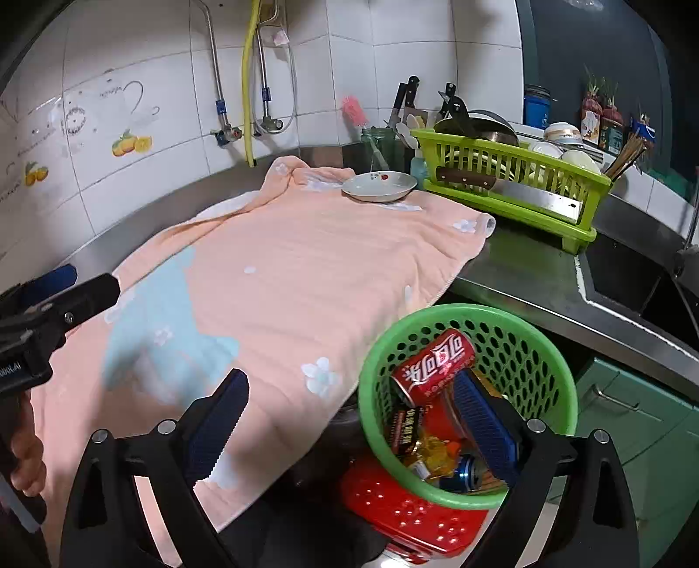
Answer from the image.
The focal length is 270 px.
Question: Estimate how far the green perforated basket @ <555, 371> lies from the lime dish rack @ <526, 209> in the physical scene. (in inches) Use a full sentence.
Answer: The lime dish rack @ <526, 209> and the green perforated basket @ <555, 371> are 12.2 inches apart.

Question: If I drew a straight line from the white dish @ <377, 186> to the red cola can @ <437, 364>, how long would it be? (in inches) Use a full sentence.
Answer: A string stretched from the white dish @ <377, 186> to the red cola can @ <437, 364> would measure 19.6 inches.

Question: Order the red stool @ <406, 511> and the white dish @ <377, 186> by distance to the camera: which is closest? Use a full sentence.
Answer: Between the white dish @ <377, 186> and the red stool @ <406, 511>, the nearer to the camera turns out to be the red stool.

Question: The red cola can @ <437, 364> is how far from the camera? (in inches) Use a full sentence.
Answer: From the look of it, the red cola can @ <437, 364> is 12.3 inches from the camera.

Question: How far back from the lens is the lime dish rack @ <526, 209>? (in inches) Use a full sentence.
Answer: The lime dish rack @ <526, 209> sits 16.2 inches from the camera.

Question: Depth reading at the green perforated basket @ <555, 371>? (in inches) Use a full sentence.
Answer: In camera coordinates, the green perforated basket @ <555, 371> has a depth of 10.4 inches.

